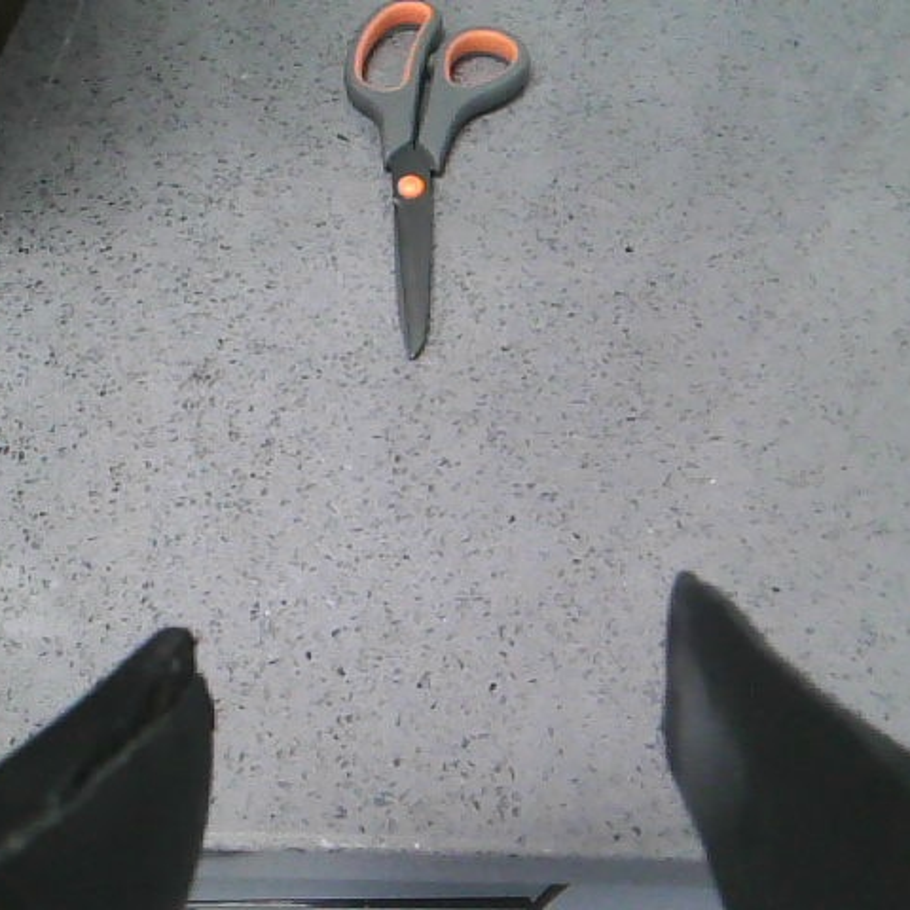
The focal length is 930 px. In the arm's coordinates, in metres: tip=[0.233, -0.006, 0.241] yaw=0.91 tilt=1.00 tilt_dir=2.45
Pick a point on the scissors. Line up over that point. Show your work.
Scissors: at (419, 127)
Going straight down, the gripper lands at: (421, 905)
Offset right in the image ≈ 0.000 m
Offset up in the image ≈ 0.286 m
Image right, in the arm's axes = (cos(yaw), sin(yaw)) = (cos(0.91), sin(0.91)) = (0.614, 0.790)
Image up, in the arm's axes = (-sin(yaw), cos(yaw)) = (-0.790, 0.614)
Move = offset right * image right + offset up * image up = 0.000 * (0.614, 0.790) + 0.286 * (-0.790, 0.614) = (-0.226, 0.176) m
New position = tip + move = (0.233, -0.006) + (-0.226, 0.176) = (0.007, 0.170) m
Length of the move = sqrt((-0.226)^2 + 0.176^2) = 0.286 m
Lined up before the move (within 0.02 m)? 0.286 >= 0.02, so no
